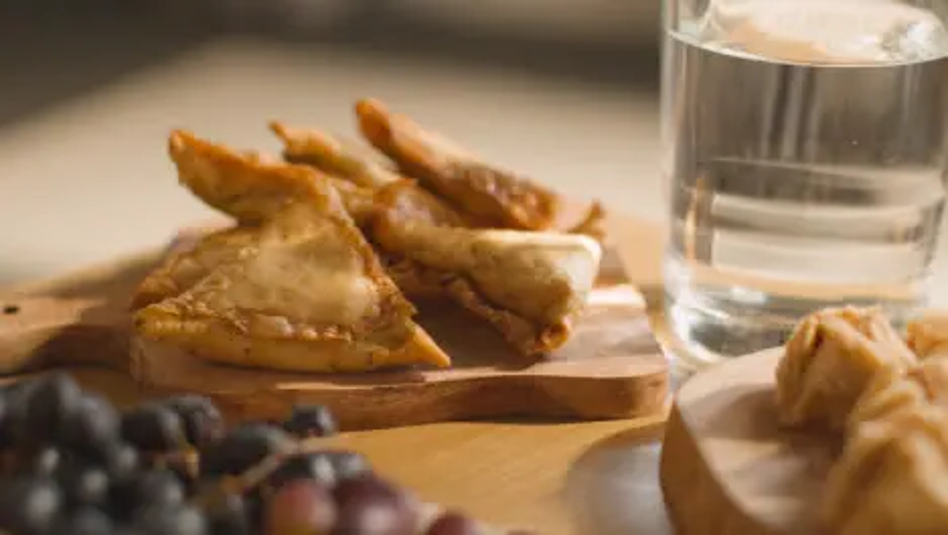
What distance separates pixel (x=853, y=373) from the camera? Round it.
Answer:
62 centimeters
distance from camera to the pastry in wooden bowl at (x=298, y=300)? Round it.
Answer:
68 centimeters
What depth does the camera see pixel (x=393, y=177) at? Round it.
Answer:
75 centimeters
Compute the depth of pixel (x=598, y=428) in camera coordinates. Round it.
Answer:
69 centimeters
